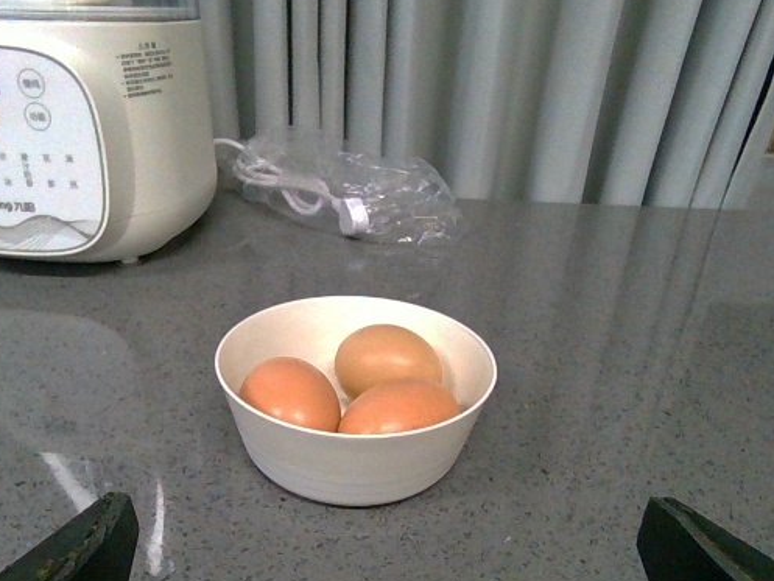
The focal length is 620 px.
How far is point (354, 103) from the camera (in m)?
0.637
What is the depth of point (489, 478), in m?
0.272
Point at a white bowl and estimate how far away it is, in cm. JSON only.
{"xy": [330, 468], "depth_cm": 23.3}
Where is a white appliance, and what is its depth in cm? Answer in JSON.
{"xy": [47, 116], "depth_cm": 38.8}
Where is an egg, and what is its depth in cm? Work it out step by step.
Position in the image: (285, 388)
Edge pixels: (250, 373), (339, 409)
Size in the image = √((339 − 250)² + (409 − 373)²) = 96 px
True size ≈ 4.2 cm
Distance from the camera = focal length × true size ÷ size in the image = 620 × 4.2 ÷ 96 = 27.1 cm
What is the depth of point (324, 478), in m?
0.240
